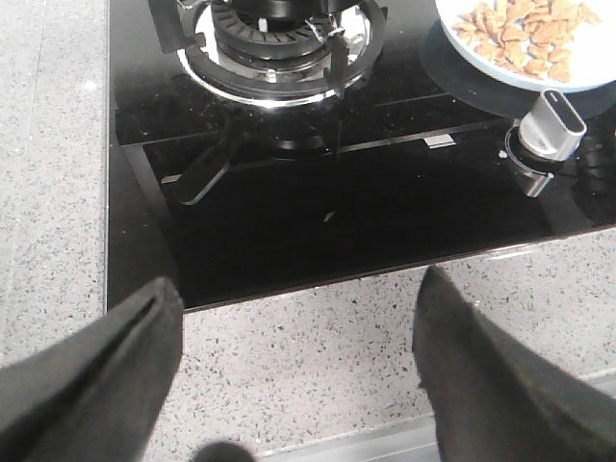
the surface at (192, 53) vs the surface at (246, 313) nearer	the surface at (246, 313)
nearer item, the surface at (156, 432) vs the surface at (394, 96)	the surface at (156, 432)
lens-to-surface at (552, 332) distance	27.9 cm
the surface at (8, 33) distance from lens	43.1 cm
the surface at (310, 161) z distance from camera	34.5 cm
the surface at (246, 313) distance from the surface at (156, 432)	7.7 cm
